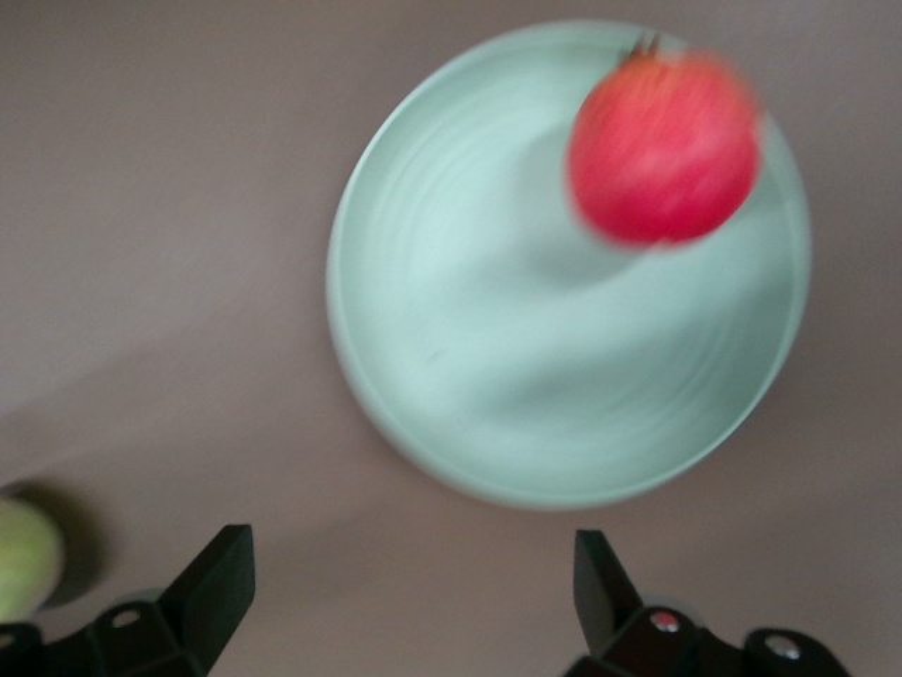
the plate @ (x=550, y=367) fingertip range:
15.0 cm
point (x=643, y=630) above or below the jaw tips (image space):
below
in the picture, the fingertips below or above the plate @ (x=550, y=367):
below
